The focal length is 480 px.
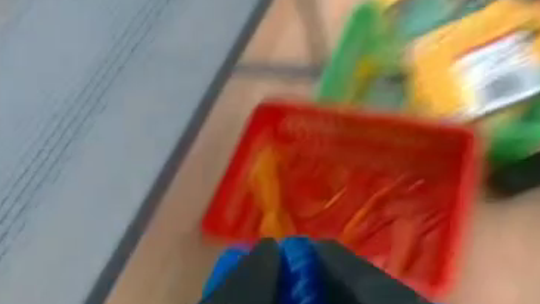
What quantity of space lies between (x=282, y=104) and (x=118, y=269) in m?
0.175

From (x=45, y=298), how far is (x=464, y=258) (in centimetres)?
24.5

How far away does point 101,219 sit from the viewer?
8.79 inches

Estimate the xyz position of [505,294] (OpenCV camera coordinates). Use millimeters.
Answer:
(141, 86, 287)

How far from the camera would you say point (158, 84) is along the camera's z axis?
27.0 centimetres

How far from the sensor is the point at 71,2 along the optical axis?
1.150 ft

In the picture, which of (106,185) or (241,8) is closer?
(106,185)

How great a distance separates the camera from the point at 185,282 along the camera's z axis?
1.140 ft

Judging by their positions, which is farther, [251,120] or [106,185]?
[251,120]

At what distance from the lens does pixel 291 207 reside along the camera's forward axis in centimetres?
35.3

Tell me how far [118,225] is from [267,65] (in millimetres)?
279

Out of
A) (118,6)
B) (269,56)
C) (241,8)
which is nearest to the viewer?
(241,8)

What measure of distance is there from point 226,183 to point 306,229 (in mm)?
68

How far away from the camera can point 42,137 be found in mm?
269

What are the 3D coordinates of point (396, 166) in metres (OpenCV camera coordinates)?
(0.088, 0.010, 0.336)

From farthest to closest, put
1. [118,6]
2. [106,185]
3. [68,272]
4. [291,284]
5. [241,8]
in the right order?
[118,6] > [241,8] > [106,185] > [68,272] > [291,284]

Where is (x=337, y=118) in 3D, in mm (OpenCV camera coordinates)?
(46, -22, 332)

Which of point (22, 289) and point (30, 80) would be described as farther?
point (30, 80)

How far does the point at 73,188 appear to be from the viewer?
240 millimetres

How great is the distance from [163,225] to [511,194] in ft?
0.837

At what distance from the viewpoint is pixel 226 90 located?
1.501ft

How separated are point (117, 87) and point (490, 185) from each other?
0.248m

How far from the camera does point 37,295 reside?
0.675ft
